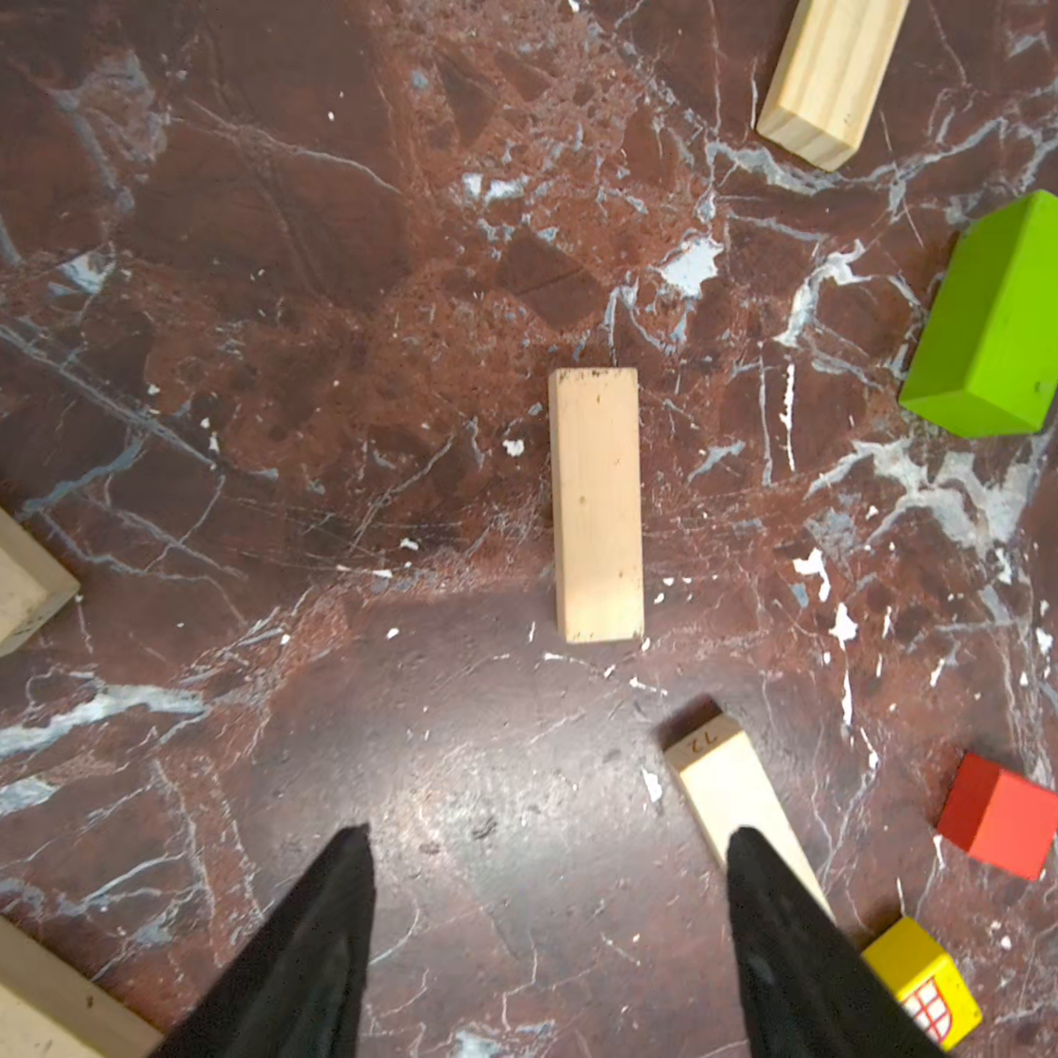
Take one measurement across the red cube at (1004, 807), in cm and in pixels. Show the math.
Physical size ≈ 3.0 cm
Edges: (984, 860), (1018, 775)
Apparent size = √((1018 - 984)² + (860 - 775)²) = 92 px
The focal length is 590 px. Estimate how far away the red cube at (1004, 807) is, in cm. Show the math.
Distance = focal length × physical size / apparent size = 590 × 3.0 / 92 = 19.2 cm
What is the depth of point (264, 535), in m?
0.174
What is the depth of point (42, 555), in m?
0.162
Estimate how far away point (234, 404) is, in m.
0.170
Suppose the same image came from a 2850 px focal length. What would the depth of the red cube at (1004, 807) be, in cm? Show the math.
Distance = focal length × physical size / apparent size = 2850 × 3.0 / 92 = 92.9 cm
